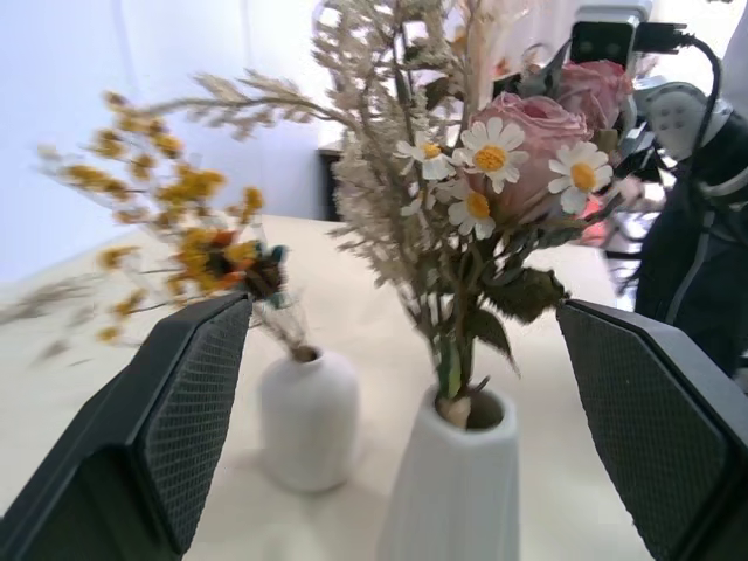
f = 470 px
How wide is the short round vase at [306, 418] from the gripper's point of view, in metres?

0.064m.

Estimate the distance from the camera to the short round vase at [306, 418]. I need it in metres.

0.297m.

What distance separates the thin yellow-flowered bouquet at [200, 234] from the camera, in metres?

0.240m.

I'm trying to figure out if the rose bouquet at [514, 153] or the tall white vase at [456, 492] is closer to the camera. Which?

The rose bouquet.

